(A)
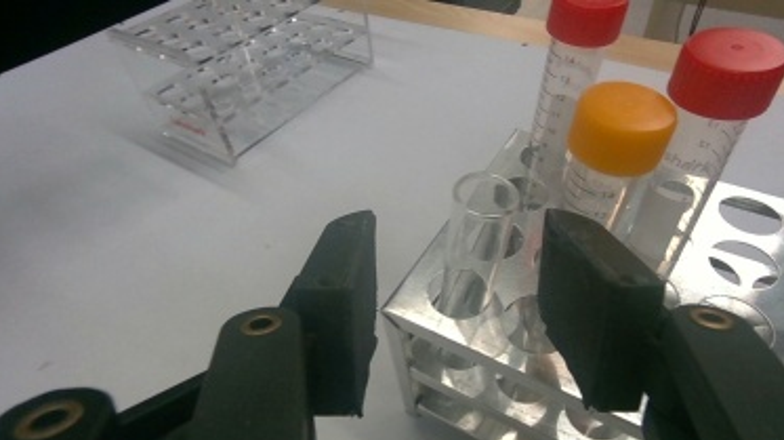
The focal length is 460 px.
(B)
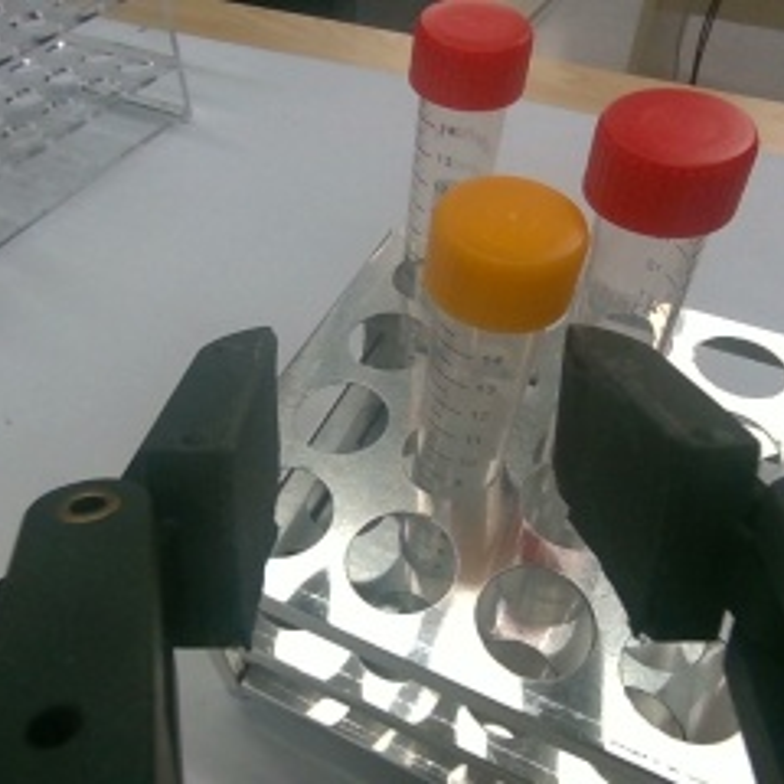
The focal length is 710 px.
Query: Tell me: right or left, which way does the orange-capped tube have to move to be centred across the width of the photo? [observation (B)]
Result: left
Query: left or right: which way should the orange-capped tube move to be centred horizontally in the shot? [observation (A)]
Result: left
